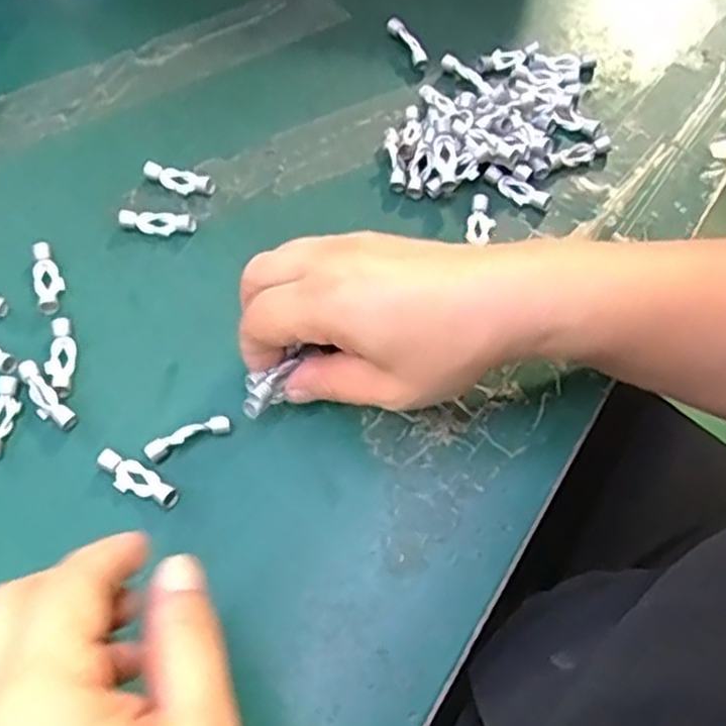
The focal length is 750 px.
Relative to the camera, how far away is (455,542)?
30.9 centimetres

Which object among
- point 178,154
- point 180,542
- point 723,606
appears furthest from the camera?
point 178,154

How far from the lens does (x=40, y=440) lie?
332 mm

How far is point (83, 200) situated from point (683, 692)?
13.66 inches

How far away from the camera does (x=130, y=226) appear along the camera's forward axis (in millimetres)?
380

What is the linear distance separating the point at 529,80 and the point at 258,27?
164 millimetres

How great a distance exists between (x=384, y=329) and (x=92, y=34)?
1.009 ft

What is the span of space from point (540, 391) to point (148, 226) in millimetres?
209

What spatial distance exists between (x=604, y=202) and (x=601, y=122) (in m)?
0.050

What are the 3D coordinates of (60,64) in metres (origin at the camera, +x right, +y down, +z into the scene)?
(-0.177, -0.174, 0.440)

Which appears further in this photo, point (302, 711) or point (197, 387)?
point (197, 387)

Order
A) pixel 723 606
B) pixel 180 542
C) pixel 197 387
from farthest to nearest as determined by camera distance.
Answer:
1. pixel 197 387
2. pixel 180 542
3. pixel 723 606

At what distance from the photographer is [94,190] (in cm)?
39.3

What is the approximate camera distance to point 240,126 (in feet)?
1.357

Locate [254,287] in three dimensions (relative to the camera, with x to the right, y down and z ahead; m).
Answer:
(-0.045, -0.031, 0.313)

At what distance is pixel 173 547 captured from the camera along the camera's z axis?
12.13 inches

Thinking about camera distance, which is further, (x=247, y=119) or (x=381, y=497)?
(x=247, y=119)

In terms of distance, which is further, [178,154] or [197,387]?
[178,154]

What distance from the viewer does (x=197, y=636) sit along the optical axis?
223 mm

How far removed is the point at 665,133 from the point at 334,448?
255 millimetres

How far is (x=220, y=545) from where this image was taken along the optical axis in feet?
1.015

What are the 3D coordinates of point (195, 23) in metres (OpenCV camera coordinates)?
(-0.101, -0.204, 0.452)

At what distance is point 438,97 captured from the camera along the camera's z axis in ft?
1.321
